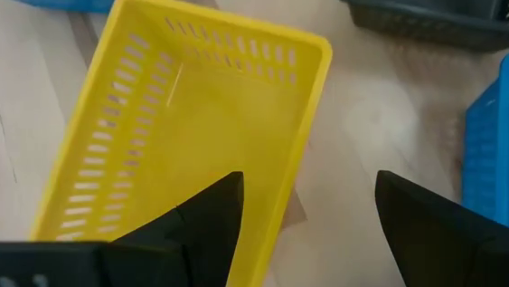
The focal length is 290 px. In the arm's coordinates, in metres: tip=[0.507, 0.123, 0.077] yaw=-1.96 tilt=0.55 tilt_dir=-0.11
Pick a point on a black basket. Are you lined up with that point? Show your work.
Black basket: pixel (485, 10)
Going straight down, the gripper lands at: (320, 183)
Offset right in the picture: about 0.106 m
Offset up in the picture: about 0.107 m
Picture right, in the arm's axes = (cos(yaw), sin(yaw)) = (cos(-1.96), sin(-1.96)) = (-0.379, -0.925)
Picture up, in the arm's axes = (-sin(yaw), cos(yaw)) = (0.925, -0.379)
Move = offset right * picture right + offset up * picture up = 0.106 * (-0.379, -0.925) + 0.107 * (0.925, -0.379) = (0.059, -0.139) m
Target = tip + move = (0.507, 0.123) + (0.059, -0.139) = (0.566, -0.016) m
Distance to move = sqrt(0.059^2 + (-0.139)^2) = 0.151 m
Lined up (within 0.02 m)? 0.151 >= 0.02, so no
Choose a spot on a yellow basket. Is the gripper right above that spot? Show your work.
Yellow basket: pixel (202, 88)
Going straight down, the gripper lands at: (320, 183)
Offset right in the picture: about -0.078 m
Offset up in the picture: about 0.063 m
Picture right, in the arm's axes = (cos(yaw), sin(yaw)) = (cos(-1.96), sin(-1.96)) = (-0.379, -0.925)
Picture up, in the arm's axes = (-sin(yaw), cos(yaw)) = (0.925, -0.379)
Move = offset right * picture right + offset up * picture up = -0.078 * (-0.379, -0.925) + 0.063 * (0.925, -0.379) = (0.088, 0.048) m
Target = tip + move = (0.507, 0.123) + (0.088, 0.048) = (0.595, 0.171) m
Distance to move = sqrt(0.088^2 + 0.048^2) = 0.100 m
Lined up (within 0.02 m)? 0.100 >= 0.02, so no
